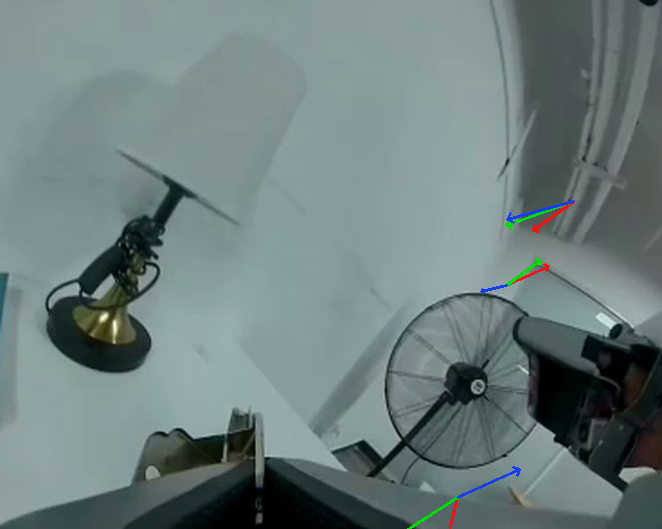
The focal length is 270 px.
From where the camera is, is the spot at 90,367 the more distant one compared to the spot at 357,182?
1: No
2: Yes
1
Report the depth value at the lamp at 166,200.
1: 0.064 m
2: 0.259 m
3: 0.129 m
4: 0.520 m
2
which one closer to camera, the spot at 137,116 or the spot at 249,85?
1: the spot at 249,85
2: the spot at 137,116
1
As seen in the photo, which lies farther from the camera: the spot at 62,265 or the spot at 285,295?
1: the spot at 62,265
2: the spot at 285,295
2
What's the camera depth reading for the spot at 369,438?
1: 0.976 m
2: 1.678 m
2
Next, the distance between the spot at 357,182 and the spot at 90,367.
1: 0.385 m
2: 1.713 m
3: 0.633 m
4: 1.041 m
3
